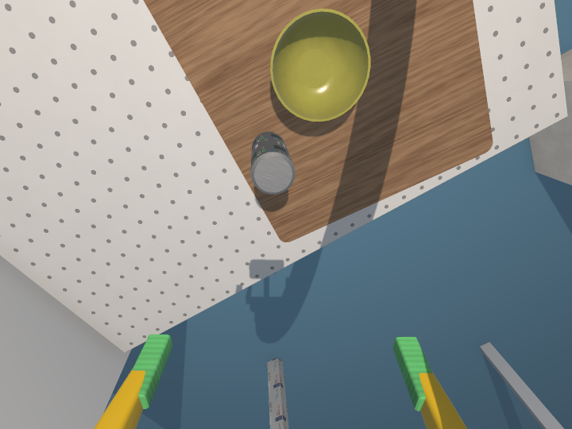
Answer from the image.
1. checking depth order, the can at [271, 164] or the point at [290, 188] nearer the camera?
Going with the can at [271, 164].
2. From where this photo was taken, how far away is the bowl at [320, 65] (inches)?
The depth is 16.8 inches.
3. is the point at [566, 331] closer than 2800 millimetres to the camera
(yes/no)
yes
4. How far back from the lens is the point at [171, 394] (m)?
Roughly 1.861 metres.
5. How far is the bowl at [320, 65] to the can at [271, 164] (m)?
It's about 0.184 metres.
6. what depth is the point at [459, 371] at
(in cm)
The camera is 203.0 centimetres from the point at [459, 371].
